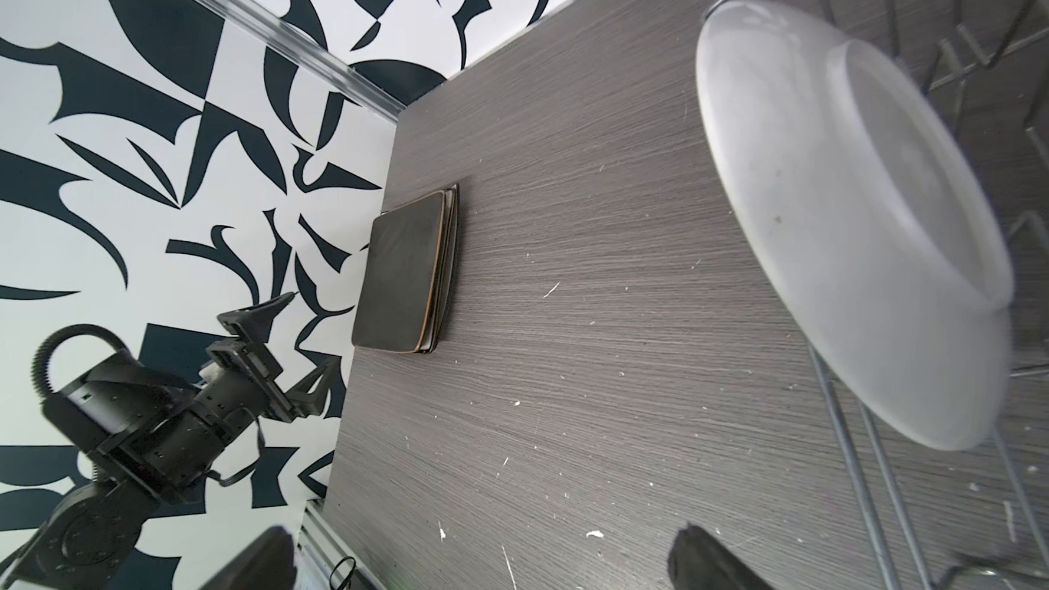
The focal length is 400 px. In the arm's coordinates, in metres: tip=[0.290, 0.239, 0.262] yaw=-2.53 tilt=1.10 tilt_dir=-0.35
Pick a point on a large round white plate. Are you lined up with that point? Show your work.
Large round white plate: pixel (862, 210)
Spot straight below the gripper: (771, 499)
Error right in the picture ≈ 0.082 m
Error up in the picture ≈ 0.087 m
Picture right, in the arm's axes = (cos(yaw), sin(yaw)) = (cos(-2.53), sin(-2.53)) = (-0.819, -0.574)
Picture up, in the arm's axes = (-sin(yaw), cos(yaw)) = (0.574, -0.819)
Move = error right × picture right + error up × picture up = 0.082 × (-0.819, -0.574) + 0.087 × (0.574, -0.819) = (-0.017, -0.118) m
Goal = tip + move = (0.290, 0.239) + (-0.017, -0.118) = (0.273, 0.121) m
Distance to move = √((-0.017)² + (-0.118)²) = 0.119 m
Lined up (within 0.02 m)? 0.119 ≥ 0.02, so no
